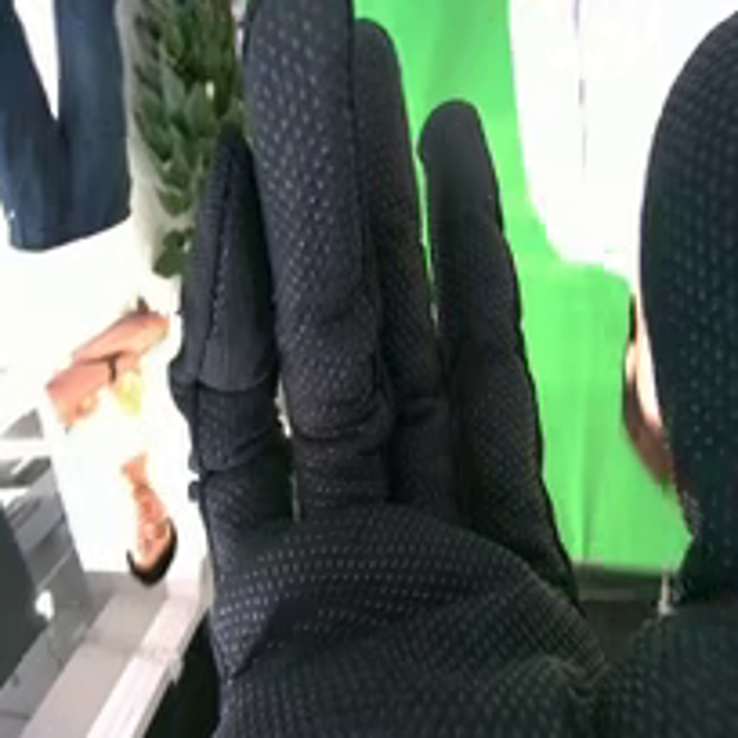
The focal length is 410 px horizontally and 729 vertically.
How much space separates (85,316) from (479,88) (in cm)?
108.5

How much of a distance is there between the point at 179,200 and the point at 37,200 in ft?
1.814

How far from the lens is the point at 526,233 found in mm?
1246

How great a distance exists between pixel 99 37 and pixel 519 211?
1.114 m

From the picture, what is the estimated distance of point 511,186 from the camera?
120.9 cm

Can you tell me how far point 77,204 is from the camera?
93.5cm

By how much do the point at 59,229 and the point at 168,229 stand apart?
0.515 meters

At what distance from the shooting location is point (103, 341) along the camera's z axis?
3.403ft

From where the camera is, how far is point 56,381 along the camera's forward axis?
96.6cm

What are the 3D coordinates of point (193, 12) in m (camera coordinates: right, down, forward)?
(-0.608, -0.695, 1.415)

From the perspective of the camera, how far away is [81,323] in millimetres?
1005

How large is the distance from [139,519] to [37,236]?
46.0 cm

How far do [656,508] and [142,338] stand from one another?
1.675 m

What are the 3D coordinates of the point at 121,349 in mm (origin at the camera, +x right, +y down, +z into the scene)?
(-633, -29, 1049)

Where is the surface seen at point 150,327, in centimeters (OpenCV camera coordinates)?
(-58.4, -6.2, 109.6)

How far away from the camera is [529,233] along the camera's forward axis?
124.5 cm

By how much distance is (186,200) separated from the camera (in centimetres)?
141.4

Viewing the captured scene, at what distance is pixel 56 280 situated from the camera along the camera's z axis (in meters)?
0.942
